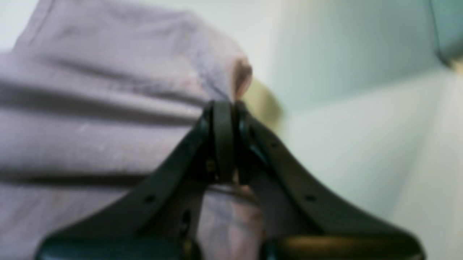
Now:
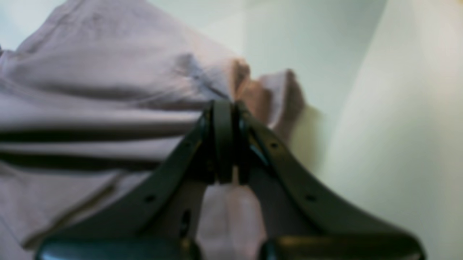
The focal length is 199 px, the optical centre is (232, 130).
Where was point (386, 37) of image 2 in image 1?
[425, 176]
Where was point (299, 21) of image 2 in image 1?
[322, 145]
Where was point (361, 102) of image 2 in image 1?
out of view
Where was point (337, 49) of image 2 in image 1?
[364, 191]
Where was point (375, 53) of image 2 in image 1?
[409, 200]
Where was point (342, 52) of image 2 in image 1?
[370, 195]
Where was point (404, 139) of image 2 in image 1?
out of view
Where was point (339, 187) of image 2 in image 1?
out of view
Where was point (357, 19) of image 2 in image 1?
[393, 148]
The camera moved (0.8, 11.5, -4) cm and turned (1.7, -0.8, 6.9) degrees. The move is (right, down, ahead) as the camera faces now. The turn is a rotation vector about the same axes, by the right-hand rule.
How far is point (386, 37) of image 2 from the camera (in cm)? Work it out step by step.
Same point in image 1: (425, 176)
Lens distortion: small
Without the rotation = (425, 176) rotated by (-1.7, 0.8, -6.9) degrees = (436, 159)
Parallax in y = 159 - 37 = 122 px
Pixels from centre = 159 - 130 = 29 px
Depth = (focal length · move down - pixels from centre · move ahead) / parallax = (199 · 11.5 - 29 · (-4)) / 122 = (2288.5 - (-116)) / 122 = 2404.5 / 122 = 19.7 cm
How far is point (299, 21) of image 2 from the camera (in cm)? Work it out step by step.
Same point in image 1: (322, 145)
Lens distortion: small
Without the rotation = (322, 145) rotated by (-1.7, 0.8, -6.9) degrees = (327, 140)
Parallax in y = 140 - 21 = 119 px
Pixels from centre = 140 - 130 = 10 px
Depth = (focal length · move down - pixels from centre · move ahead) / parallax = (199 · 11.5 - 10 · (-4)) / 119 = (2288.5 - (-40)) / 119 = 2328.5 / 119 = 19.6 cm
